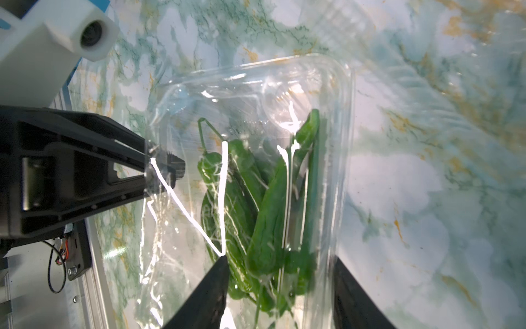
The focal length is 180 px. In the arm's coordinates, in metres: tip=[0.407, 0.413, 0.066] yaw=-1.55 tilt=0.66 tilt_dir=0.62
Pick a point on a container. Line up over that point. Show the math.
Container: at (346, 127)
Going straight down, the gripper lands at: (272, 265)
Offset right in the picture ~ 0.036 m
Offset up in the picture ~ 0.075 m
Picture right, in the arm's axes = (cos(yaw), sin(yaw)) = (cos(-1.55), sin(-1.55)) = (0.021, -1.000)
Picture up, in the arm's axes = (-sin(yaw), cos(yaw)) = (1.000, 0.021)
Move = offset right * picture right + offset up * picture up = 0.036 * (0.021, -1.000) + 0.075 * (1.000, 0.021) = (0.076, -0.034) m
Target = tip + move = (0.407, 0.413) + (0.076, -0.034) = (0.483, 0.379) m
Distance to move = sqrt(0.076**2 + (-0.034)**2) = 0.083 m
Lined up before the move (within 0.02 m)? 0.083 >= 0.02, so no
